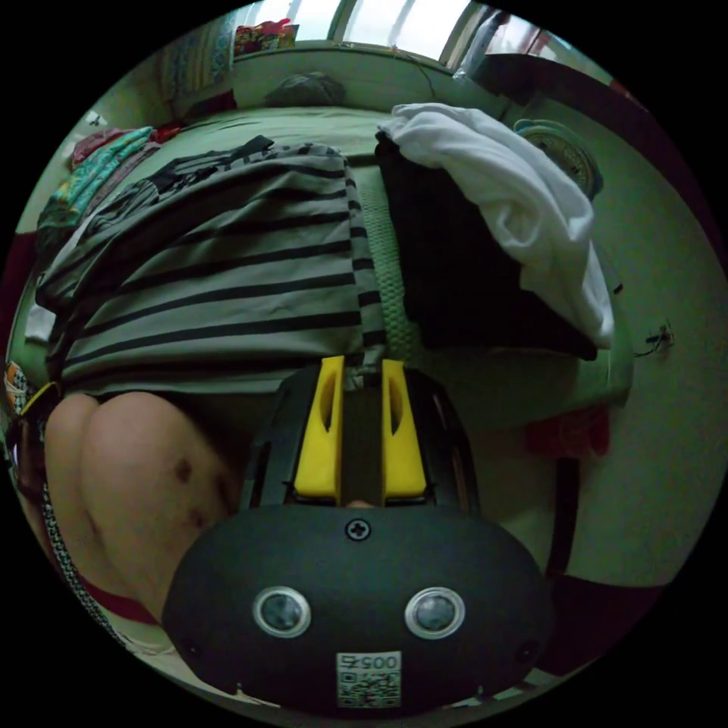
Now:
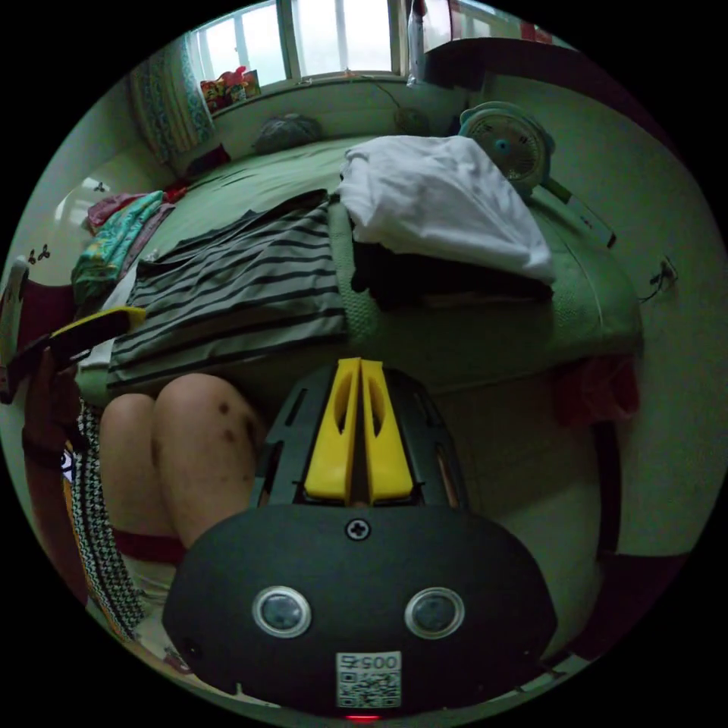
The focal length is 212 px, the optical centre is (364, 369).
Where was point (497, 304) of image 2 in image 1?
[543, 355]
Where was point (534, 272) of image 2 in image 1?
[601, 339]
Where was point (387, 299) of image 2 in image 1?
[446, 336]
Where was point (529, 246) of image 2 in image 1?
[600, 303]
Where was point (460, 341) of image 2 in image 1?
[498, 394]
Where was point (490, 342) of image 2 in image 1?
[523, 396]
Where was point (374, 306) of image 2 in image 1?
[411, 333]
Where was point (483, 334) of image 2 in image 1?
[521, 387]
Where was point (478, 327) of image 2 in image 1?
[520, 379]
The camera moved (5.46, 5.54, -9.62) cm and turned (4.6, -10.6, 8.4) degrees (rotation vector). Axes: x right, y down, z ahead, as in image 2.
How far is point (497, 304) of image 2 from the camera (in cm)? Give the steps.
Same point in image 1: (543, 355)
Lens distortion: too large to triangulate
Depth ~ 25.6 cm
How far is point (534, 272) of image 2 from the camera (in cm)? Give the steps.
Same point in image 1: (601, 339)
Lens distortion: too large to triangulate
Depth ~ 18.4 cm
